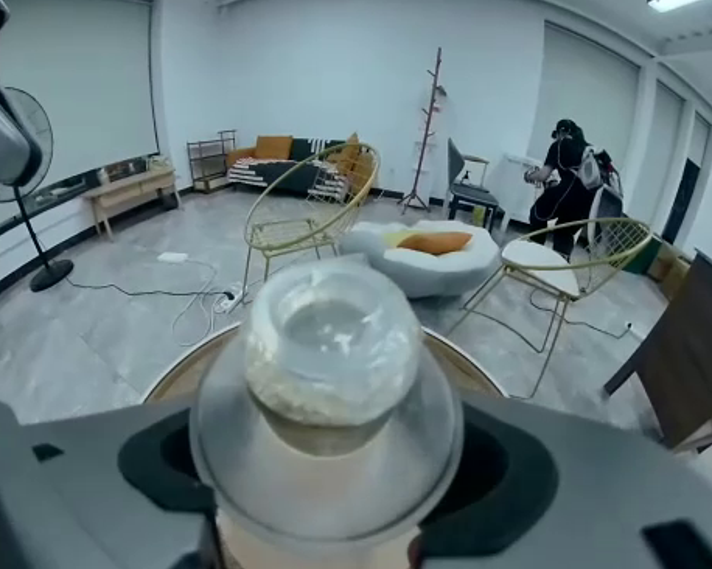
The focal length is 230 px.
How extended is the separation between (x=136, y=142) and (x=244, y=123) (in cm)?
146.0

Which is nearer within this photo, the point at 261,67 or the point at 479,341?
the point at 479,341

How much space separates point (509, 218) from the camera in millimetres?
2262

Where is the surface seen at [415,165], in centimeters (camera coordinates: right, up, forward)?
(67.5, 128.5, 238.4)

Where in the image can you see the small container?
[327,387]

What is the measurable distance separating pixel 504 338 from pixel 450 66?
106.50 inches

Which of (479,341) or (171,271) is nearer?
(479,341)

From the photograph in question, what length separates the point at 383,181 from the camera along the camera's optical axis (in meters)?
2.788

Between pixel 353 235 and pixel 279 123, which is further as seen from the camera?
pixel 279 123

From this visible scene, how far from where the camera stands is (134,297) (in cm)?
100.2

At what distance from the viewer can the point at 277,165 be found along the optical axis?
93.22 inches

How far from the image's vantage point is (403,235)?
4.936ft

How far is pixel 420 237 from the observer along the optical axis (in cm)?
110.8

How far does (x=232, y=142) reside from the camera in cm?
275.9

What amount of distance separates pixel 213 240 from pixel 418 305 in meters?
1.541

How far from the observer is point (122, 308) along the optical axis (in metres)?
0.925

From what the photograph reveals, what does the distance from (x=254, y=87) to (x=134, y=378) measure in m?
3.447

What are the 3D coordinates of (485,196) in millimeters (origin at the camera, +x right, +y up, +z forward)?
(1081, 705, 1771)
